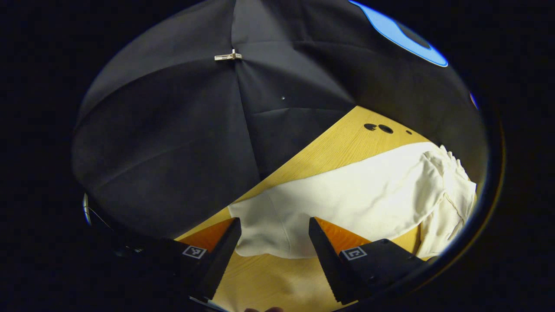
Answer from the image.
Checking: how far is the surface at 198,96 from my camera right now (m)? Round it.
That's 0.37 metres.
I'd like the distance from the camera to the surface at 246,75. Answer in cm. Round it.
Roughly 41 centimetres from the viewpoint.
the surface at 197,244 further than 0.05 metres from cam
yes
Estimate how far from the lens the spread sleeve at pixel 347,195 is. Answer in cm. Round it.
Depth: 20 centimetres.
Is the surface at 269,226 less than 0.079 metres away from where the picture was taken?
no
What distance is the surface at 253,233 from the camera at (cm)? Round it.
It's 17 centimetres away.
